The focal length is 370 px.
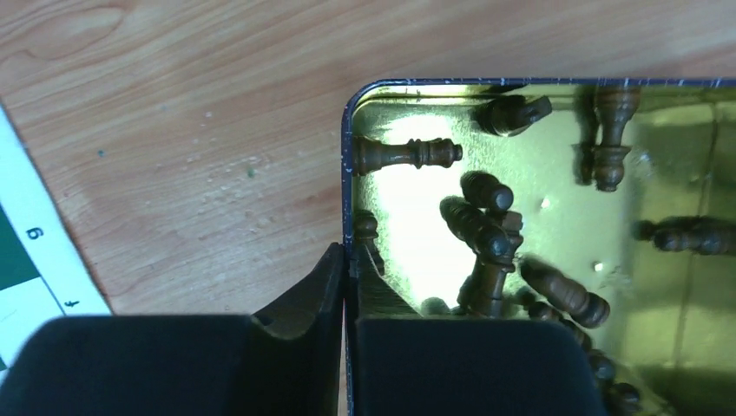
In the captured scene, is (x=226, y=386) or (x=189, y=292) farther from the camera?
(x=189, y=292)

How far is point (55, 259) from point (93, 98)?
7.7cm

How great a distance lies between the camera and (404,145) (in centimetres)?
16.4

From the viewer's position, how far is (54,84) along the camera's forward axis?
6.29 inches

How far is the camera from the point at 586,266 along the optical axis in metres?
0.177

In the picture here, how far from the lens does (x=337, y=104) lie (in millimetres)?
170

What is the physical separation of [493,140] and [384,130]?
4.8 centimetres

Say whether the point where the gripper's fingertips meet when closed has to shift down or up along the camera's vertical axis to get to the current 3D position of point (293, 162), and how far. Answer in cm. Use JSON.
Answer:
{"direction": "up", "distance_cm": 4.0}

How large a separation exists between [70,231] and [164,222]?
0.043 meters

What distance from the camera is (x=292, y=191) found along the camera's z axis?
0.175 metres

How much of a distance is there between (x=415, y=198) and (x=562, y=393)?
0.472 ft

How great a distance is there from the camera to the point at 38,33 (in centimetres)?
15.6

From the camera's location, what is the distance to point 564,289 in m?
0.168

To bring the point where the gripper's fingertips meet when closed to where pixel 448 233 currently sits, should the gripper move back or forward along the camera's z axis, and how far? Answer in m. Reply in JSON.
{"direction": "forward", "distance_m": 0.025}

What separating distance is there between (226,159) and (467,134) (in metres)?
0.110

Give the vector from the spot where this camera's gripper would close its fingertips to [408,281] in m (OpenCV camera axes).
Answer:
(0.027, 0.017, 0.030)

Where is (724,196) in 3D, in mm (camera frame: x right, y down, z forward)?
(164, -4, 168)

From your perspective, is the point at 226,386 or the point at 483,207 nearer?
the point at 226,386

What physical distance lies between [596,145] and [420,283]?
0.329ft

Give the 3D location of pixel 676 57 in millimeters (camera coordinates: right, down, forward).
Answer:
(149, -71, 176)

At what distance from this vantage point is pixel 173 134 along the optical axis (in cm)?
16.7

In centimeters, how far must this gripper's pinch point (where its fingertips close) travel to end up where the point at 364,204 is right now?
3.1

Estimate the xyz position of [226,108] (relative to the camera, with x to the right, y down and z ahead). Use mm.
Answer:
(-62, -43, 166)

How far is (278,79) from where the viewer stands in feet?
0.544
